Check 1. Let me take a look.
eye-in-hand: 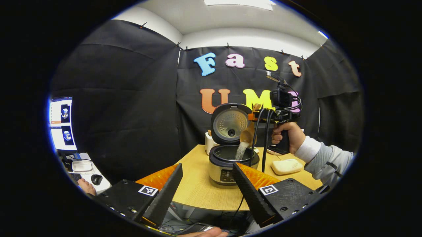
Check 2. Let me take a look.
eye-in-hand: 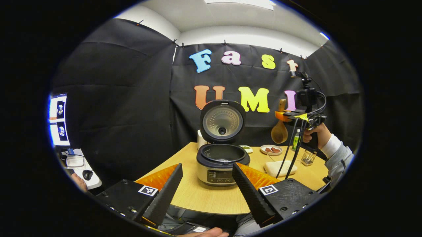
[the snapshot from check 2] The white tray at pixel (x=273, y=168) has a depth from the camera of 401 mm.
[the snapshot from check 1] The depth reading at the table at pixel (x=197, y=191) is 336 mm.
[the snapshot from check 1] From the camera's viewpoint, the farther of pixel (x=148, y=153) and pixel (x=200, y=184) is pixel (x=148, y=153).
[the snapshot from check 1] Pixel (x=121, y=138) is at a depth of 545 mm.
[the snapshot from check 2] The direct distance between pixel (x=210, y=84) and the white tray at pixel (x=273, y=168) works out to 992 mm.
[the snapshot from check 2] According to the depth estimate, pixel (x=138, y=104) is 695 mm from the camera.
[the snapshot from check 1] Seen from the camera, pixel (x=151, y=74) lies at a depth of 731 mm.
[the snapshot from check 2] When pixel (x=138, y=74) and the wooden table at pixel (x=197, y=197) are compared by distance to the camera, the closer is the wooden table at pixel (x=197, y=197).
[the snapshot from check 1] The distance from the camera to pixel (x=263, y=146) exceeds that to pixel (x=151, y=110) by 236 mm.
